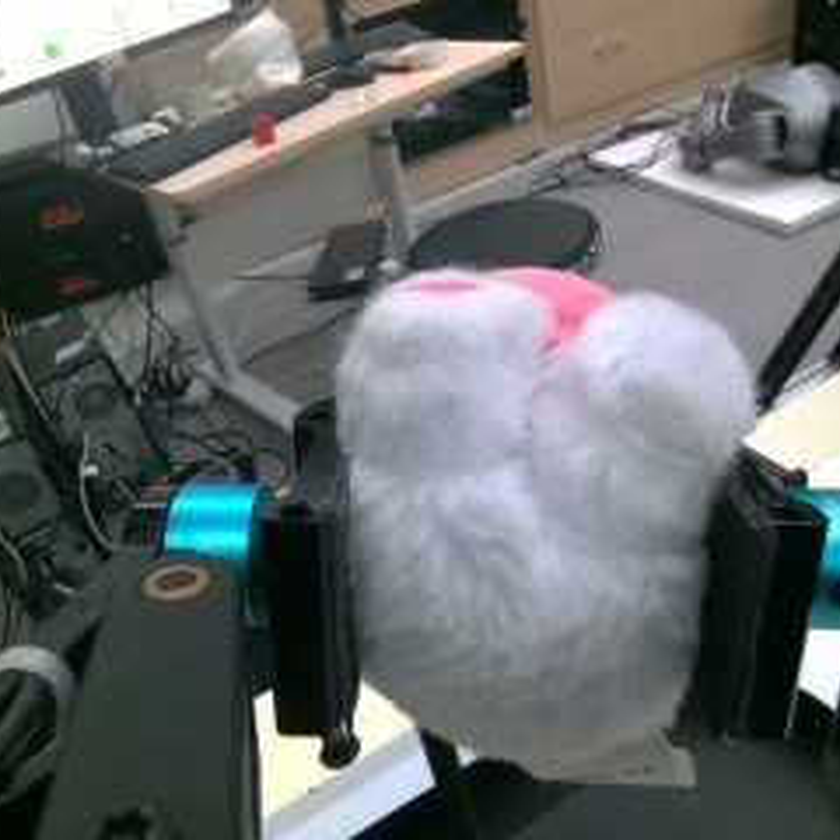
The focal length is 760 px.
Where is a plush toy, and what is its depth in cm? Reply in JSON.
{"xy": [530, 526], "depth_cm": 7.9}
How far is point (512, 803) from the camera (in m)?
0.329
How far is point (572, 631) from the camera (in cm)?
7.8
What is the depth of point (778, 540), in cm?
7.4
